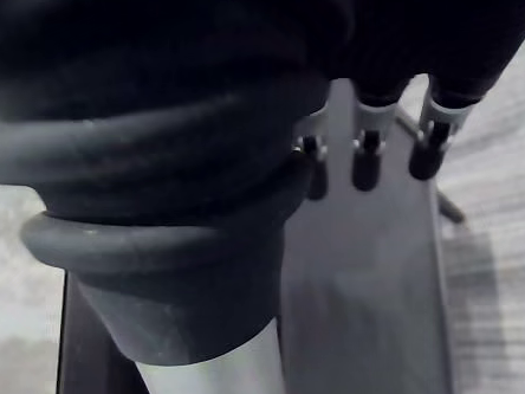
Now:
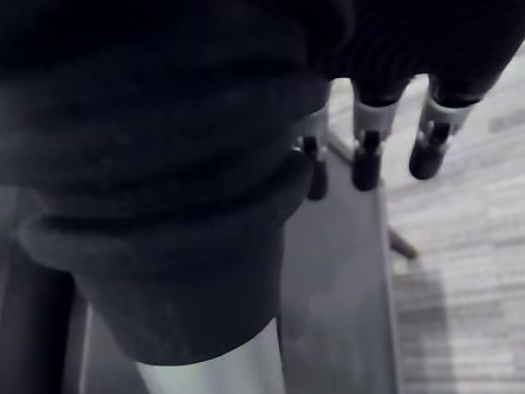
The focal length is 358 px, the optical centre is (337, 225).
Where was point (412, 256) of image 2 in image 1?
[459, 219]
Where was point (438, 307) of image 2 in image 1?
[486, 271]
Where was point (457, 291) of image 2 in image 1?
[507, 254]
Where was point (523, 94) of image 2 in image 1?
out of view
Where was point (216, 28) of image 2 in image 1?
on the gripper
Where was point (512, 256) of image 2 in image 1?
out of view
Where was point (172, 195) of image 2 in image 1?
on the gripper
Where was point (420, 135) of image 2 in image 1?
on the gripper
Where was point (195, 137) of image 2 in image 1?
on the gripper
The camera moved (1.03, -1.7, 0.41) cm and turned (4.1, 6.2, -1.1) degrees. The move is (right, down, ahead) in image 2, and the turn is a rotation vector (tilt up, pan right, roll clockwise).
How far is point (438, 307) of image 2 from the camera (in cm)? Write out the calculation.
In image 1: (486, 271)
Lens distortion: small
With the camera's turn undone = (486, 271) rotated by (-4.1, -6.2, 1.1) degrees = (443, 298)
Parallax in y = 298 - 307 = -9 px, too small to triangulate
Depth by eye: about 63.8 cm
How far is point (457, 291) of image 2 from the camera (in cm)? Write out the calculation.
In image 1: (507, 254)
Lens distortion: small
With the camera's turn undone = (507, 254) rotated by (-4.1, -6.2, 1.1) degrees = (462, 281)
Parallax in y = 281 - 291 = -10 px
Pixels from centre = 281 - 225 = 56 px
Depth = (focal length * move down - pixels from centre * move ahead) / parallax = (358 * (-1.7) - 56 * 0.41) / (-10) = (-608.6 - 22.96) / (-10) = -631.56 / (-10) = 63.2 cm
